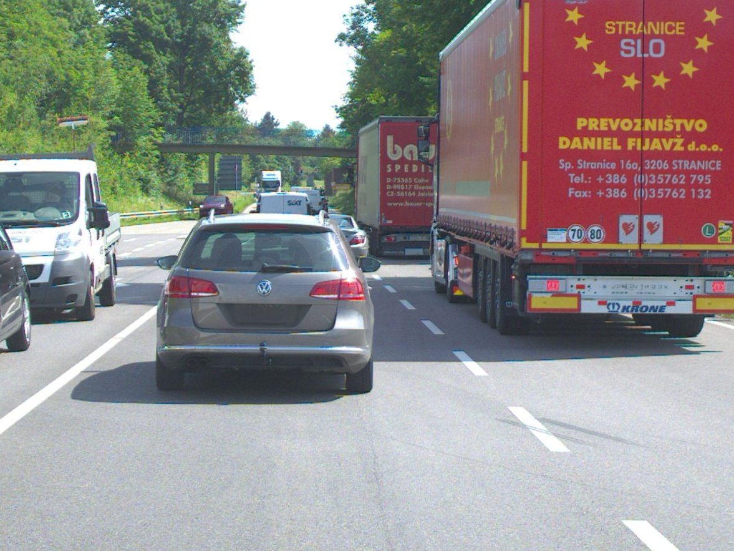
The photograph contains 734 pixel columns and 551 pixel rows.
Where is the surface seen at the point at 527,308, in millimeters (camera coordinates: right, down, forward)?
(1830, 369, 24299)

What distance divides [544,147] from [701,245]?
6.36 feet

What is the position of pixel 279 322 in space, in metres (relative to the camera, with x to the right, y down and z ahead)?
(-0.66, 0.35, 16.20)

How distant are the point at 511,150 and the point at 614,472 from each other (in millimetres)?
13198

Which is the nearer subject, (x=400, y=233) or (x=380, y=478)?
(x=380, y=478)

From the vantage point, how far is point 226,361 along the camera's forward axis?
52.7 ft

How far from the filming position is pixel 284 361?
52.6ft

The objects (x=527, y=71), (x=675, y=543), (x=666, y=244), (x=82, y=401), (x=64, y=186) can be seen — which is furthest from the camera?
(x=64, y=186)

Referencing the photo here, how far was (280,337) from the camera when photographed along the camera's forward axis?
52.9 ft

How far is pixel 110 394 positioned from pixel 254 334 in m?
1.73

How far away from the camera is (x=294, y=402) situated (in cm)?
1651

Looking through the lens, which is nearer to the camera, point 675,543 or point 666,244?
point 675,543

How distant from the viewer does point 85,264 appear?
89.8 ft

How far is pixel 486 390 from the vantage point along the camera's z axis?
18087 millimetres

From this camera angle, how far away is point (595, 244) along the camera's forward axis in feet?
72.4

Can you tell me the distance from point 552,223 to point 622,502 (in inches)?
409

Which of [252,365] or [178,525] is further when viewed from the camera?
[252,365]

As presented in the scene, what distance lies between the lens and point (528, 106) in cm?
2351

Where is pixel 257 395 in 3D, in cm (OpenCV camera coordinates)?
(-89, 97, 1738)

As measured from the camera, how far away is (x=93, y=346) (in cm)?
2271

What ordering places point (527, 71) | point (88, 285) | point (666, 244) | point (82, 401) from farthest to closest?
1. point (88, 285)
2. point (527, 71)
3. point (666, 244)
4. point (82, 401)

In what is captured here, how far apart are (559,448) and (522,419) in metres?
1.82

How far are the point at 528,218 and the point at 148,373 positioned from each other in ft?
18.7
